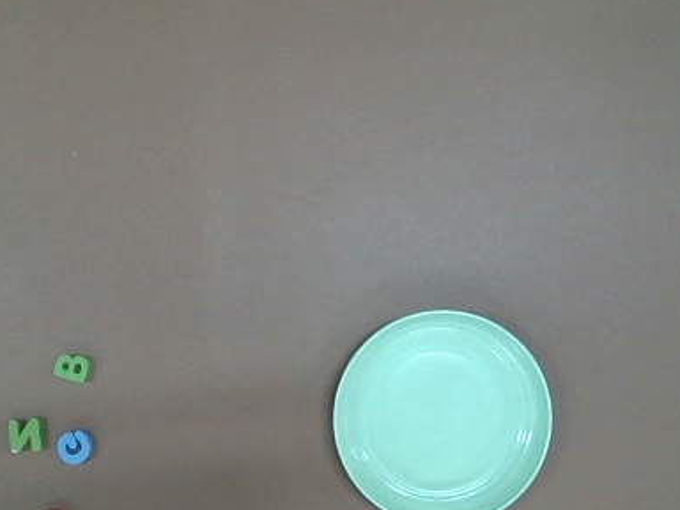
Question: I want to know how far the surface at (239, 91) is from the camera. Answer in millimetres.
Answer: It's roughly 653 millimetres from the lens.

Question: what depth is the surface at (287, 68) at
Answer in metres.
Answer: It's roughly 0.655 metres from the lens.

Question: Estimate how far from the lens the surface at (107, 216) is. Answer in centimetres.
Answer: About 64.4 centimetres.

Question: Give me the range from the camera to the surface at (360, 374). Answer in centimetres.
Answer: Roughly 62.8 centimetres from the viewpoint.

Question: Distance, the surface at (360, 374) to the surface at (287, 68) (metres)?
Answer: Somewhere around 0.294 metres.

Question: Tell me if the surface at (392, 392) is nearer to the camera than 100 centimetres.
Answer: Yep

